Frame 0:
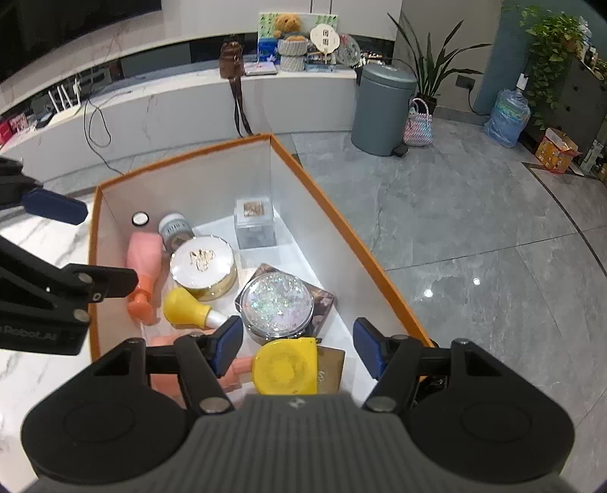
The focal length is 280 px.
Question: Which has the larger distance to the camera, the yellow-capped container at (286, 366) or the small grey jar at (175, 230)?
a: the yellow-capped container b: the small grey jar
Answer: b

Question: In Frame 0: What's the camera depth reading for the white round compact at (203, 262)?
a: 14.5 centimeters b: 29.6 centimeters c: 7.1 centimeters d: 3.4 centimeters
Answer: b

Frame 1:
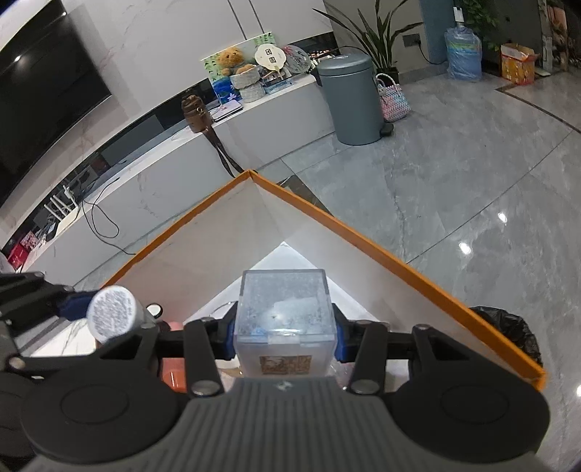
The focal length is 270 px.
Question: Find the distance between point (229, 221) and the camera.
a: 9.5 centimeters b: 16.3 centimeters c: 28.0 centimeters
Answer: c

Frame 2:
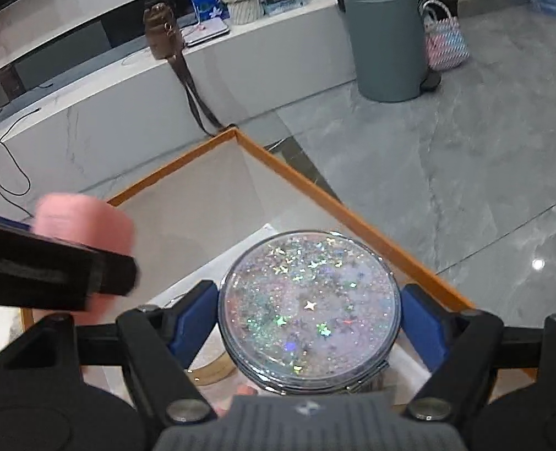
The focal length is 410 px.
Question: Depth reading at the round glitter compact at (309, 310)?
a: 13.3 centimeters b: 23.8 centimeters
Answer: a

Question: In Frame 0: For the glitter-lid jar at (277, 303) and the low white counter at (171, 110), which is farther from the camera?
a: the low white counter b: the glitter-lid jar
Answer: a

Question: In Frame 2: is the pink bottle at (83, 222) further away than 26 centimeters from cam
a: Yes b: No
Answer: b

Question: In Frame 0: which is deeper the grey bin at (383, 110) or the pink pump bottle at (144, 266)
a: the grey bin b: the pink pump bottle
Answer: a

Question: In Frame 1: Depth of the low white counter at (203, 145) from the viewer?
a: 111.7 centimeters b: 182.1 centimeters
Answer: a

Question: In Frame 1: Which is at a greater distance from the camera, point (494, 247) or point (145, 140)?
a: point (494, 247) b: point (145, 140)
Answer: b

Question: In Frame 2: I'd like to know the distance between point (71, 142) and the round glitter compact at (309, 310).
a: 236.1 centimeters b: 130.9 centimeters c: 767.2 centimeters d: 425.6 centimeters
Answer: b

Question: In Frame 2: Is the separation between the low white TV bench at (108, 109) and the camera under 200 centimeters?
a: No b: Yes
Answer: b

